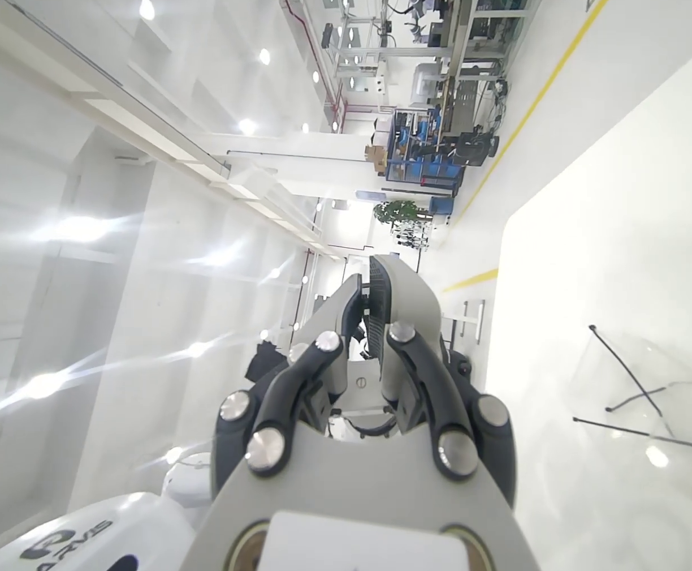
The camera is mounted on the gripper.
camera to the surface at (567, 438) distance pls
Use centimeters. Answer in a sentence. The surface at (567, 438) lies at roughly 30.3 cm from the camera.
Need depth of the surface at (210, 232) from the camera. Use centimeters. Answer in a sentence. In this image, the depth of the surface at (210, 232) is roughly 517.2 cm.
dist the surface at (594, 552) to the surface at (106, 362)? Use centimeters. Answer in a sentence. Measured in 3D, the distance from the surface at (594, 552) to the surface at (106, 362) is 526.3 cm.
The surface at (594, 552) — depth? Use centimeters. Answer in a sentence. From the viewpoint of this photo, the surface at (594, 552) is 24.2 cm away.
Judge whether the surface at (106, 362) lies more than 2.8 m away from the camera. yes
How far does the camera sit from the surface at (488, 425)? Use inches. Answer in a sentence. From the lens, the surface at (488, 425) is about 2.6 in away.
